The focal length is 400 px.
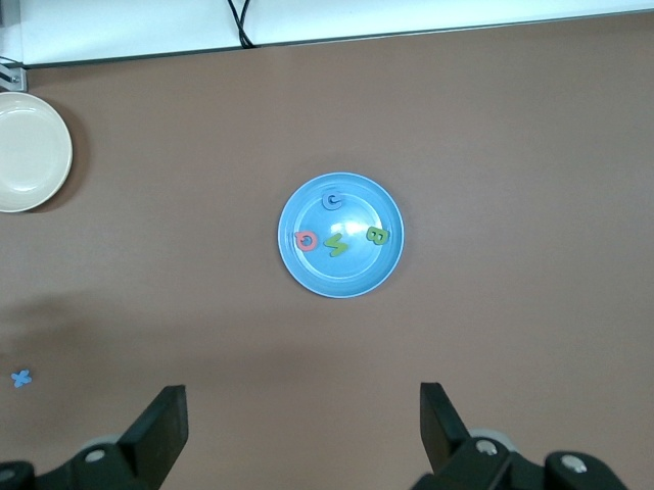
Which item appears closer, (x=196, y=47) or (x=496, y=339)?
(x=496, y=339)

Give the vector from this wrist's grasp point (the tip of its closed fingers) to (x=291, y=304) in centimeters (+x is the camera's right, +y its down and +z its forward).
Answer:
(-5.1, 3.5, 48.1)

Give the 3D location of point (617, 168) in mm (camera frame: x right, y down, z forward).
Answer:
(470, -127, 638)

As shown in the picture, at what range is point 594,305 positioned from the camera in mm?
631

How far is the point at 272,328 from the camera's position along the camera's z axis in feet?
2.11

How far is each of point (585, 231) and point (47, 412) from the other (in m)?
0.93

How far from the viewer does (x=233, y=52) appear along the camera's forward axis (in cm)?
66.8

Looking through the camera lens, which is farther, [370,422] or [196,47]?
[196,47]

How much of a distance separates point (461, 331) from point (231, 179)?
45.1 cm

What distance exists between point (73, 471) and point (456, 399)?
624mm

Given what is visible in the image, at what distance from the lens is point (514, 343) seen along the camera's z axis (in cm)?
63.2

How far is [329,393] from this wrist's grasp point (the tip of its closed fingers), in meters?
0.50

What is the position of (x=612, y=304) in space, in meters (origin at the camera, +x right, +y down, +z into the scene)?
(0.455, 0.094, 0.630)

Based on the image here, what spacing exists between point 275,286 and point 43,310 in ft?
1.29

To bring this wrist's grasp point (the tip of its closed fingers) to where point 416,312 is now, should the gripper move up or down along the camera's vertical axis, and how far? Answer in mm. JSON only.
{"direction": "down", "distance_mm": 47}

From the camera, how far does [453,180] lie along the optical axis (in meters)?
0.65

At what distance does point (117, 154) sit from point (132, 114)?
0.07 m

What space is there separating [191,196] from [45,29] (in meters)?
0.38

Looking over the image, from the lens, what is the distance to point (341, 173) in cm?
63.4

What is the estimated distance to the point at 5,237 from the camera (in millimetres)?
666

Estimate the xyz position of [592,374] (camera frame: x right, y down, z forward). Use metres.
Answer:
(0.420, 0.204, 0.626)

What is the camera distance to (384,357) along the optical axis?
2.087 feet

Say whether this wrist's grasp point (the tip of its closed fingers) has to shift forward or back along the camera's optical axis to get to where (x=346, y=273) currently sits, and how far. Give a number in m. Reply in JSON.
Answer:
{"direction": "forward", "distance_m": 0.475}

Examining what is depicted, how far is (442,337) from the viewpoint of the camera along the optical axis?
2.086 ft
